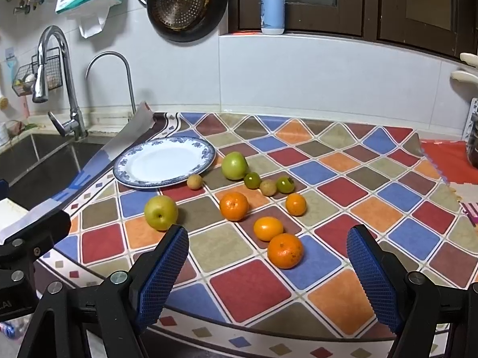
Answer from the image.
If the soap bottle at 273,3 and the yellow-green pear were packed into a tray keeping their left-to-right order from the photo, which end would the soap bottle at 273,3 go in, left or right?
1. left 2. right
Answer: 2.
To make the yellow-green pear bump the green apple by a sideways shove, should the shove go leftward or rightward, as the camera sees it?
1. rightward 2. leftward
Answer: 1.
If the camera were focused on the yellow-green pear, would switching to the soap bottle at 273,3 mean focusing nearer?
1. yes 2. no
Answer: 2.
